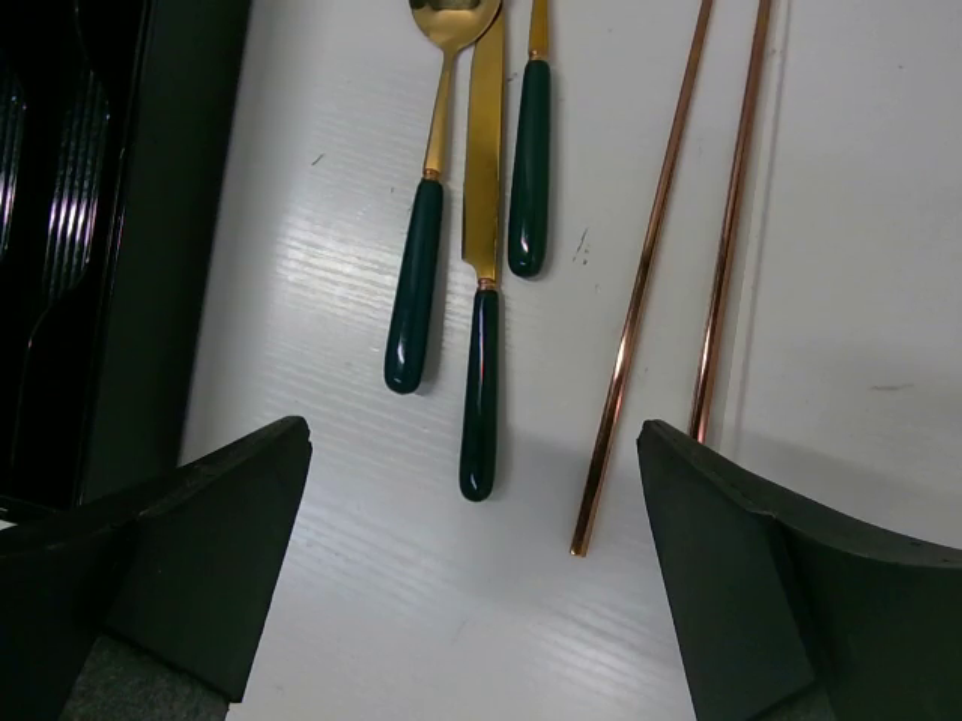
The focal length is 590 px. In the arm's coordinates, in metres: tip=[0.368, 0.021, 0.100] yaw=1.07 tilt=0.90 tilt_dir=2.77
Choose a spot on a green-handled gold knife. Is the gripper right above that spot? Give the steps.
Green-handled gold knife: at (483, 171)
Where the gripper would land: (517, 408)
Error right in the picture ≈ -0.013 m
Error up in the picture ≈ 0.092 m
Picture right, in the arm's axes = (cos(yaw), sin(yaw)) = (cos(1.07), sin(1.07)) = (0.480, 0.877)
Picture up, in the arm's axes = (-sin(yaw), cos(yaw)) = (-0.877, 0.480)
Move = error right · picture right + error up · picture up = -0.013 · (0.480, 0.877) + 0.092 · (-0.877, 0.480) = (-0.087, 0.033) m
Target = tip + move = (0.368, 0.021) + (-0.087, 0.033) = (0.281, 0.054) m
Length of the move = √((-0.087)² + 0.033²) = 0.093 m
Lined up (within 0.02 m)? 0.093 ≥ 0.02, so no
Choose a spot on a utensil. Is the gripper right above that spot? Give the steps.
Utensil: at (448, 29)
Where the gripper would land: (517, 408)
Error right in the picture ≈ -0.027 m
Error up in the picture ≈ 0.151 m
Picture right, in the arm's axes = (cos(yaw), sin(yaw)) = (cos(1.07), sin(1.07)) = (0.480, 0.877)
Picture up, in the arm's axes = (-sin(yaw), cos(yaw)) = (-0.877, 0.480)
Move = error right · picture right + error up · picture up = -0.027 · (0.480, 0.877) + 0.151 · (-0.877, 0.480) = (-0.145, 0.049) m
Target = tip + move = (0.368, 0.021) + (-0.145, 0.049) = (0.223, 0.070) m
Length of the move = √((-0.145)² + 0.049²) = 0.153 m
Lined up (within 0.02 m)? 0.153 ≥ 0.02, so no
